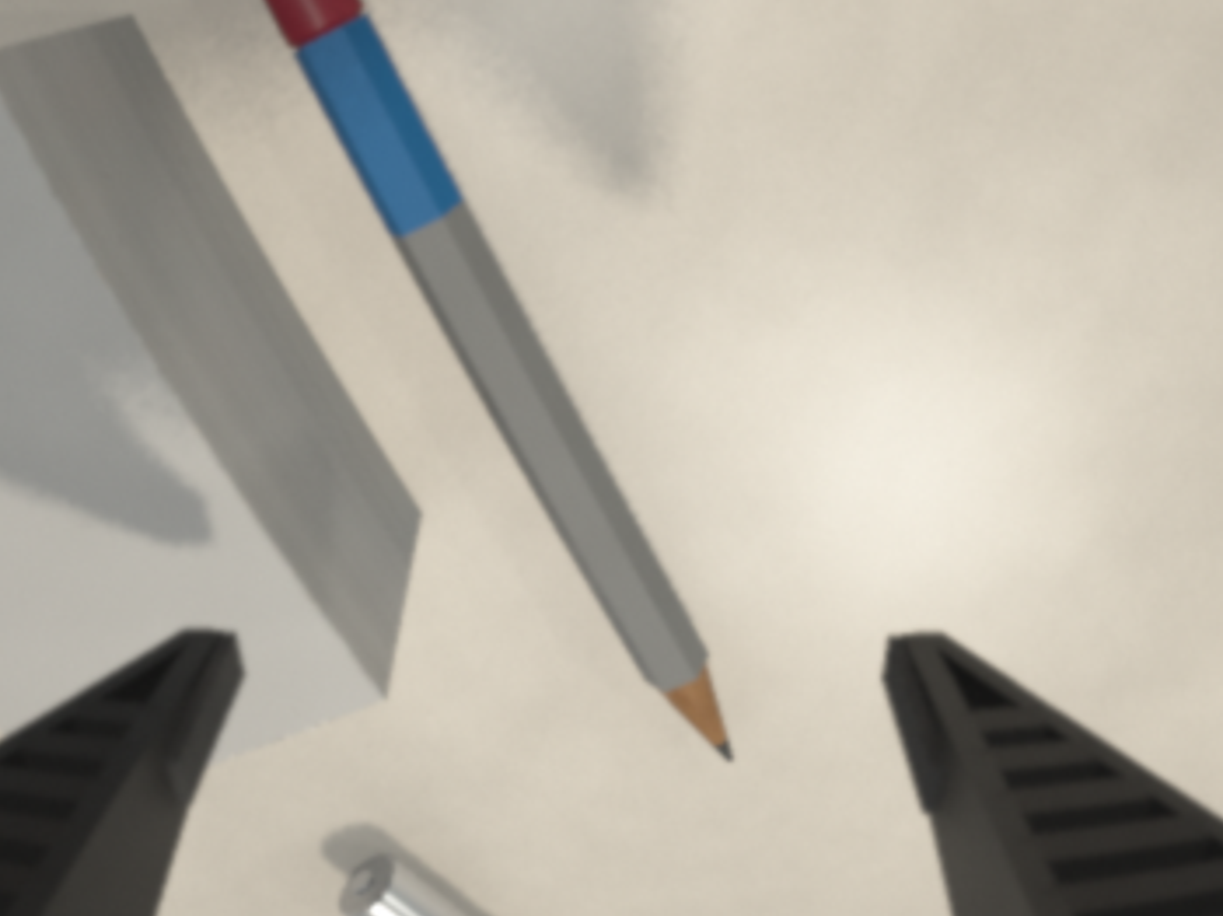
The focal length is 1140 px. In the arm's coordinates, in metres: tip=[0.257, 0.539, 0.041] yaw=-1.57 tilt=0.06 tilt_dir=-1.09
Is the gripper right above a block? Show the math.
Block: pixel (75, 396)
Where the gripper would land: (555, 439)
Offset right in the picture ~ -0.049 m
Offset up in the picture ~ 0.022 m
Picture right, in the arm's axes = (cos(yaw), sin(yaw)) = (cos(-1.57), sin(-1.57)) = (0.001, -1.000)
Picture up, in the arm's axes = (-sin(yaw), cos(yaw)) = (1.000, 0.001)
Move = offset right * picture right + offset up * picture up = -0.049 * (0.001, -1.000) + 0.022 * (1.000, 0.001) = (0.022, 0.049) m
New position = tip + move = (0.257, 0.539) + (0.022, 0.049) = (0.279, 0.588) m
Length of the move = sqrt(0.022**2 + 0.049**2) = 0.054 m
Lined up (within 0.02 m)? 0.054 >= 0.02, so no
